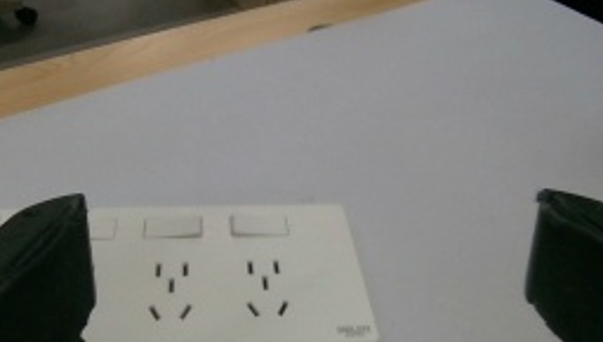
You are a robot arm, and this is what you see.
Range to the spot at (585, 244) in millimeters? Tell me briefly.
=> The spot at (585, 244) sits 83mm from the camera.
Point to a white plastic power strip.
=> (156, 298)
